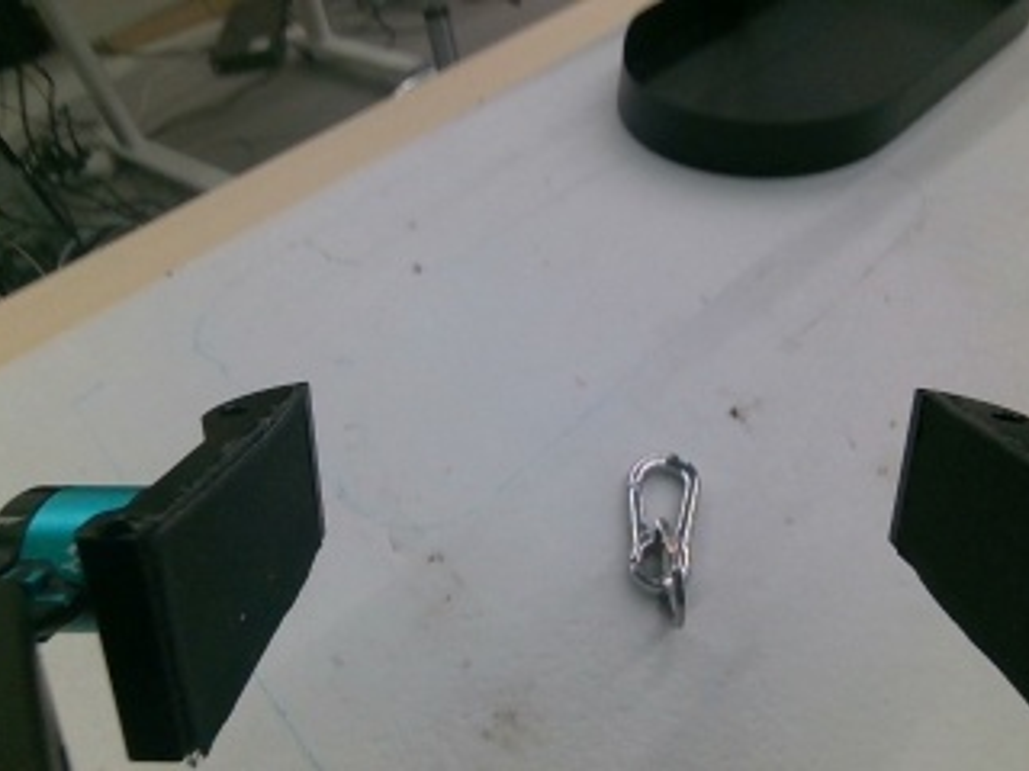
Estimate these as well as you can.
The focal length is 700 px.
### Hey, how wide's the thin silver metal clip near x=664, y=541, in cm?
1.8

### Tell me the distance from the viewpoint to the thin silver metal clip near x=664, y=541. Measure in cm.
21.6

